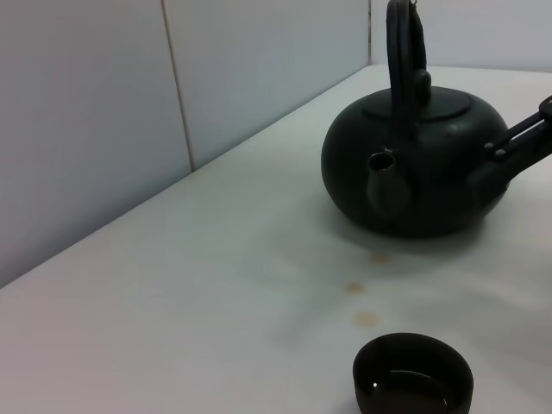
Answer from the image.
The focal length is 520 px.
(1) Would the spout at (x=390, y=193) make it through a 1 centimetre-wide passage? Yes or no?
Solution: No
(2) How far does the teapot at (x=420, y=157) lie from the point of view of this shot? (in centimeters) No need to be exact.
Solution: Roughly 33 centimetres
